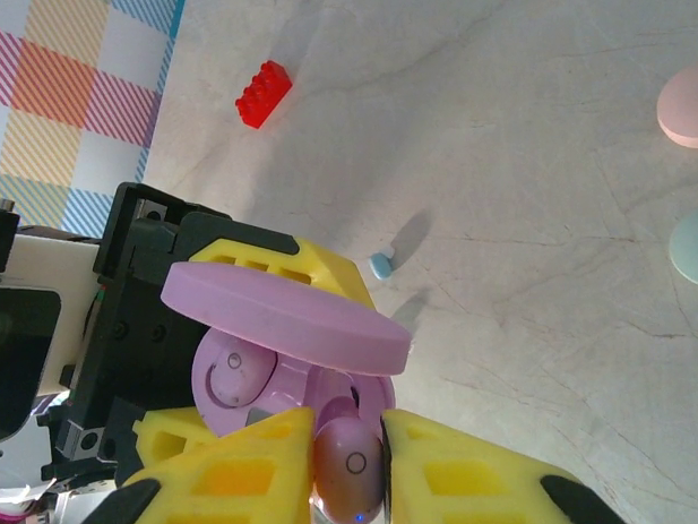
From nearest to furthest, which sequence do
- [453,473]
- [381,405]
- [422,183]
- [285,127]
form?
1. [453,473]
2. [381,405]
3. [422,183]
4. [285,127]

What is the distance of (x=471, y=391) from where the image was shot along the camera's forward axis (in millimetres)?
300

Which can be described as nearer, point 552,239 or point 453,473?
point 453,473

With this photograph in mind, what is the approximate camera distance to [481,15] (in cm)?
32.3

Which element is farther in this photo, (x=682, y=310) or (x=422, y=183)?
(x=422, y=183)

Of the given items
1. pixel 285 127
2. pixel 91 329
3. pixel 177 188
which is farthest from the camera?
pixel 177 188

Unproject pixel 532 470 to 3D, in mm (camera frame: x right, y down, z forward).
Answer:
(27, 31, 65)

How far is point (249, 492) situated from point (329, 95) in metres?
0.396

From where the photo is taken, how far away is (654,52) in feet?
0.824

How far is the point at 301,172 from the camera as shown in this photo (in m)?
0.431

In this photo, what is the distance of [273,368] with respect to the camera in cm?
11.9

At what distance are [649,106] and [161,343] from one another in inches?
10.96

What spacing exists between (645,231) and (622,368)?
0.076 meters

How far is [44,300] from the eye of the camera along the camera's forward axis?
0.382 ft

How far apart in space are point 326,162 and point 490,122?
15.6 cm

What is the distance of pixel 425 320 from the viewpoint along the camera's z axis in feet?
1.074

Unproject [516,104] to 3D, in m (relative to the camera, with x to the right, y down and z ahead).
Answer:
(0.113, -0.106, 0.300)

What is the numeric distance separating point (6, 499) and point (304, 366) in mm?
424

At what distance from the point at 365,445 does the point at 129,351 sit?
9.8 centimetres

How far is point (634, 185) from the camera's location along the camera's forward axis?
25.1cm

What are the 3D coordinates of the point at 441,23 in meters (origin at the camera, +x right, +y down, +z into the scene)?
(0.072, -0.185, 0.345)

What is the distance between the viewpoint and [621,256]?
251mm

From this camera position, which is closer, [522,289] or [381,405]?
[381,405]
